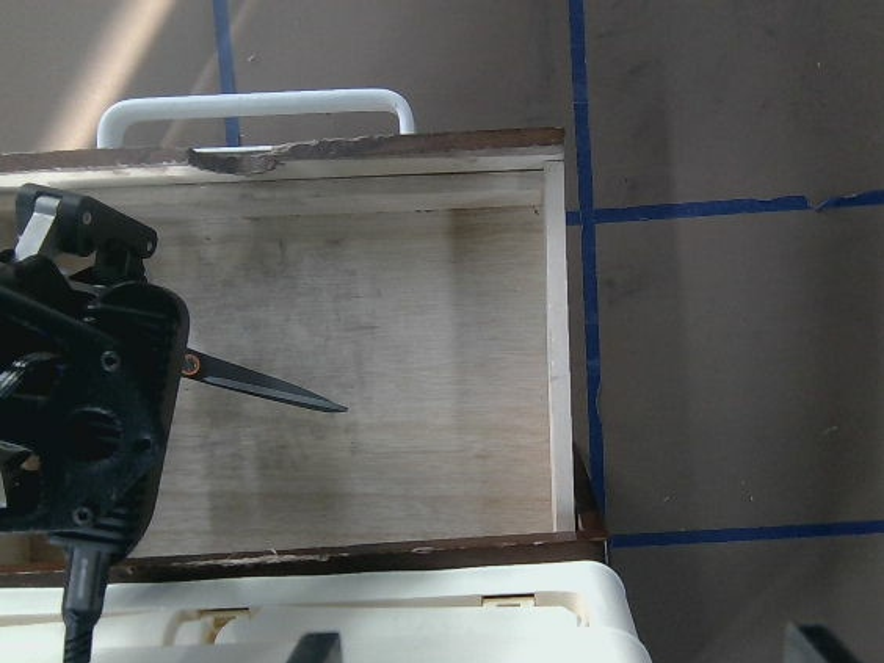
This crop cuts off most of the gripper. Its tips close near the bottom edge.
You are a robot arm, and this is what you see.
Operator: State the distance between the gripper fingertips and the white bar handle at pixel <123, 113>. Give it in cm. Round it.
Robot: 35 centimetres
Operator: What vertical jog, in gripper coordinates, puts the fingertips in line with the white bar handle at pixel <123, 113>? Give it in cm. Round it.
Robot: up by 17 centimetres
